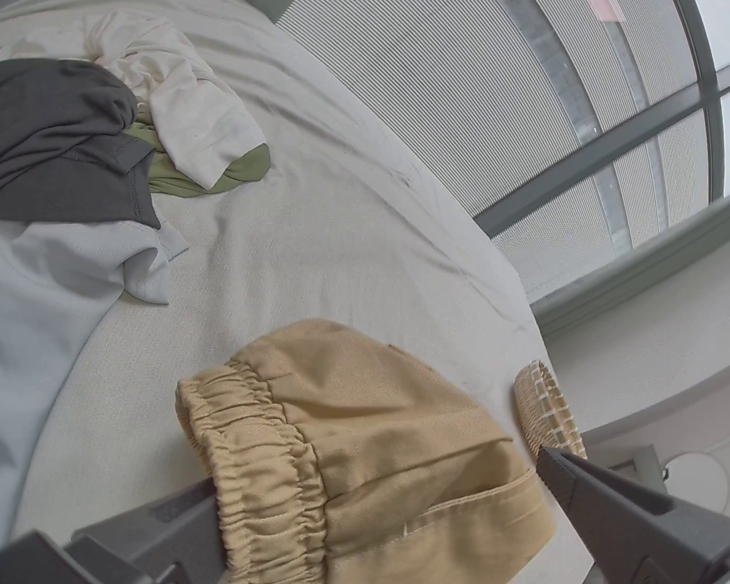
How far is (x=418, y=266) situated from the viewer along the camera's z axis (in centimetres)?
47.8

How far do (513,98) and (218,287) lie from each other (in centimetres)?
135.4

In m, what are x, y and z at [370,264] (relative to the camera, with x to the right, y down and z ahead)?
(0.006, -0.038, 0.377)

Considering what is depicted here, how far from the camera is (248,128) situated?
29.5cm

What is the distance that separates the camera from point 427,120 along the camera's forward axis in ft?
3.512

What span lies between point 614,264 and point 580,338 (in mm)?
591

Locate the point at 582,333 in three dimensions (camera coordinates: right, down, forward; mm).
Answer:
(1540, 269, 1556)

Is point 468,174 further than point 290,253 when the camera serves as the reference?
Yes

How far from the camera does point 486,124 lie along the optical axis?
1.056 metres

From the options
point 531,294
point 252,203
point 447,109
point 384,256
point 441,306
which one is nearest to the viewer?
point 252,203

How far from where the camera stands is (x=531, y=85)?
893 millimetres

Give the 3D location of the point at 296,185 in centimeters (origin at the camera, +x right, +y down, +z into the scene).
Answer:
(-9.3, -14.3, 35.6)

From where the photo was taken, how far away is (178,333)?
0.173 meters

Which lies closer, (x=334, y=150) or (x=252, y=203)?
(x=252, y=203)

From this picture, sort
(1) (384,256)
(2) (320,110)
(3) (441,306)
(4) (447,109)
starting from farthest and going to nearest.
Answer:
1. (4) (447,109)
2. (2) (320,110)
3. (3) (441,306)
4. (1) (384,256)

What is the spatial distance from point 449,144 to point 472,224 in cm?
38.7

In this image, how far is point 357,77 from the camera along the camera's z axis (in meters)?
0.959

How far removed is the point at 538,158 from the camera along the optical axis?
1131mm

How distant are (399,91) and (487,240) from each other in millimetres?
787

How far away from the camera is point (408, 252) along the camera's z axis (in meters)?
0.476

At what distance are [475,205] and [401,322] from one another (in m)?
1.244

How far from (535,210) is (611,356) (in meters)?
1.153

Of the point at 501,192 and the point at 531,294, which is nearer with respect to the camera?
the point at 501,192
